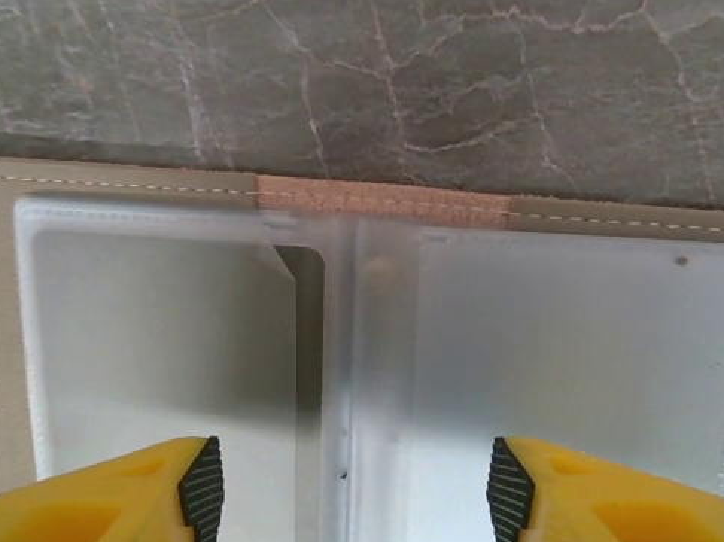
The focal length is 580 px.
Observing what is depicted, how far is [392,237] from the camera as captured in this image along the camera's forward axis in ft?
0.319

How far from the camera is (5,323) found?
0.119 metres

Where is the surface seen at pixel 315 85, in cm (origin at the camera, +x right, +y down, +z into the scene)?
(-0.8, -3.2, 9.8)

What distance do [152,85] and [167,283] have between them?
0.116ft

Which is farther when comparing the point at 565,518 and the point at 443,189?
the point at 443,189

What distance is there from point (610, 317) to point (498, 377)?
21 millimetres

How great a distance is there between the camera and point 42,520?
2.75 inches

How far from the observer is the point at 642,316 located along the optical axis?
0.316 feet

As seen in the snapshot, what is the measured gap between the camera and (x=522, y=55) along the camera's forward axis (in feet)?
0.303

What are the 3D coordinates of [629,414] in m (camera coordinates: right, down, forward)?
(0.046, 0.025, 0.101)

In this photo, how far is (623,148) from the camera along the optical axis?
94mm

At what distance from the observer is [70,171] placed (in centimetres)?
10.7

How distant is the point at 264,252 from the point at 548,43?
5.8 cm

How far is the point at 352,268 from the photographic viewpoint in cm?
9.9

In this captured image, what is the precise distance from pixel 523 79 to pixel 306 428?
0.072 metres

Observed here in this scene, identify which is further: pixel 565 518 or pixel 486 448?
pixel 486 448

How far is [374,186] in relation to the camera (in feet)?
0.328

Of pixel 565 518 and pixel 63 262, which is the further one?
pixel 63 262

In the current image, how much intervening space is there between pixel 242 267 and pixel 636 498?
0.068 m

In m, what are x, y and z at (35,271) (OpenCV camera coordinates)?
(-0.064, 0.000, 0.112)

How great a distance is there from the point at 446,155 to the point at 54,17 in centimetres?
7.3
